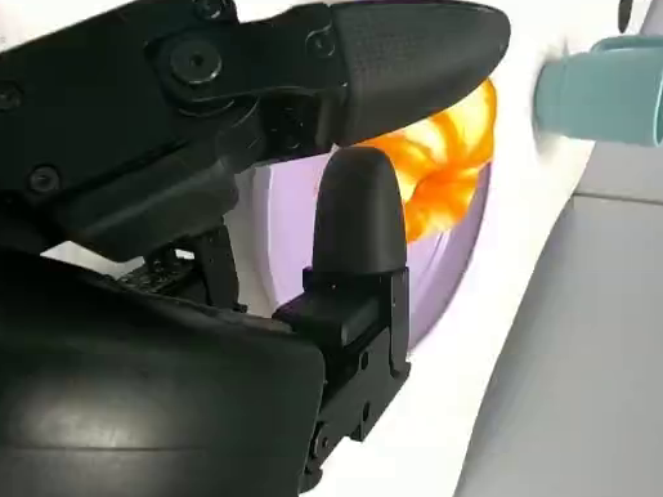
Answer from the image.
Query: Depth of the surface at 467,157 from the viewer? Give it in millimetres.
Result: 264 mm
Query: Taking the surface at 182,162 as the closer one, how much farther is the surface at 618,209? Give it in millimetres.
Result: 454 mm
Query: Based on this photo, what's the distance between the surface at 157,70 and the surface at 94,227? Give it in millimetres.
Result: 22 mm
